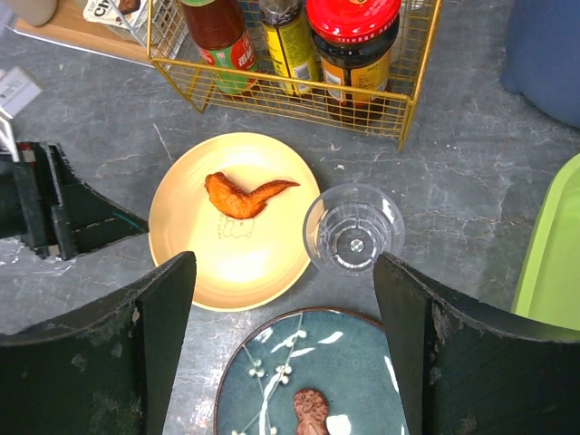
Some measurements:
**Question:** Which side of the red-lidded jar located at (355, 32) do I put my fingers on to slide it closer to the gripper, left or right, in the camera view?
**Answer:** Right.

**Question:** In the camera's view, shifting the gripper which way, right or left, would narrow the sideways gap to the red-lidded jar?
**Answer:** Right.

